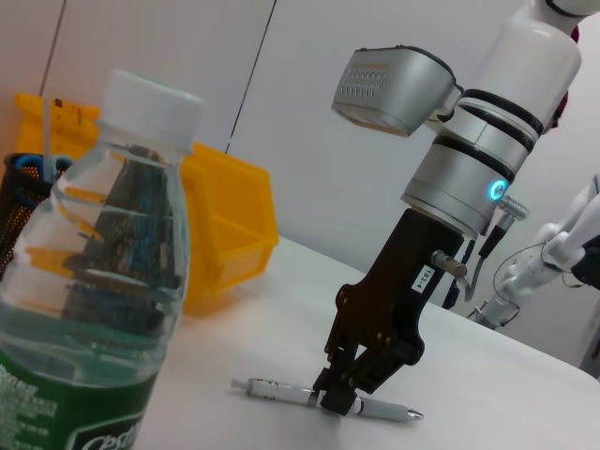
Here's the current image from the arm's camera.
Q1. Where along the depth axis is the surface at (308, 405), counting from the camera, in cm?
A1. ~39.4 cm

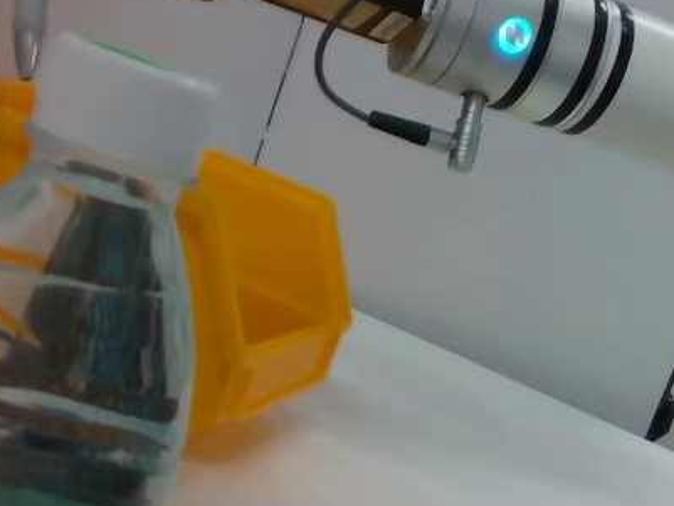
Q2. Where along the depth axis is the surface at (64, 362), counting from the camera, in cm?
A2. ~17.9 cm

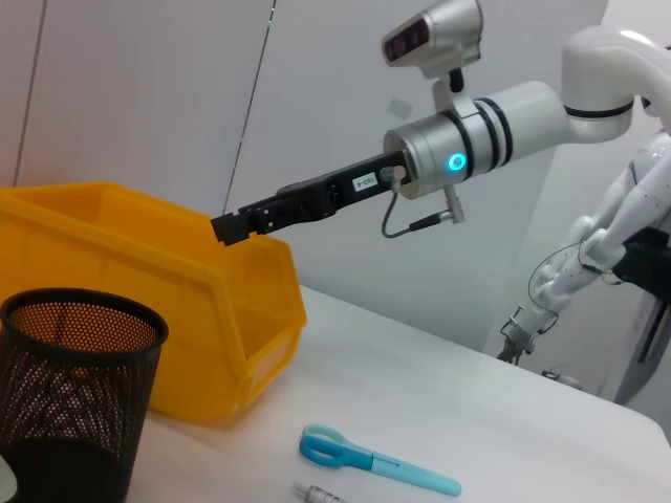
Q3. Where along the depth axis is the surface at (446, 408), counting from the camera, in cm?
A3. ~60.7 cm

